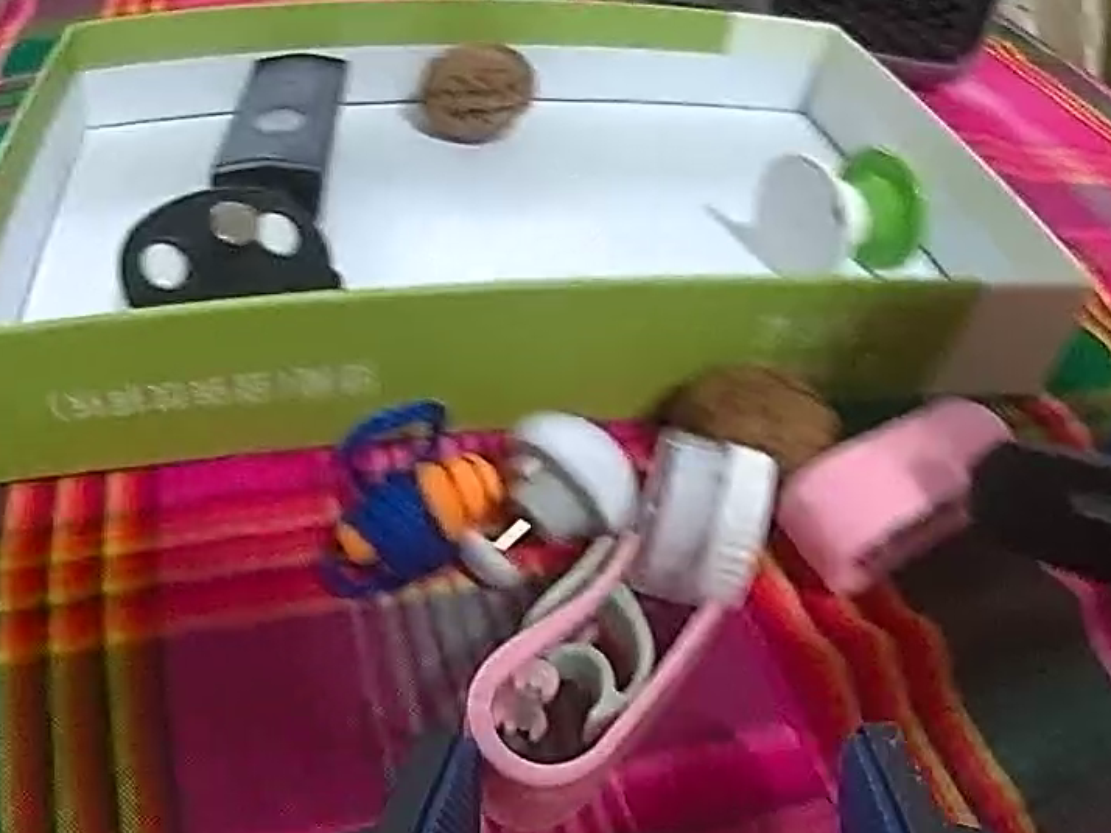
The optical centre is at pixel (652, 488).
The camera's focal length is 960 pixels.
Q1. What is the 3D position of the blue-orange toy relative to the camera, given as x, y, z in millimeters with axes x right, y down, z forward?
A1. [-37, 0, 142]

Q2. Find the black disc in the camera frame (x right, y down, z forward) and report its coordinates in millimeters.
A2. [-85, -50, 170]

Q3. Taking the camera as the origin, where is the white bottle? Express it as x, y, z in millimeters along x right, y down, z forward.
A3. [7, 2, 141]

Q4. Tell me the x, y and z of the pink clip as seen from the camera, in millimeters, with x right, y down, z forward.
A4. [41, -4, 161]

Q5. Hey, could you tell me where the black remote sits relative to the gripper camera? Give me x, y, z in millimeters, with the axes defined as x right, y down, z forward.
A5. [-90, -91, 202]

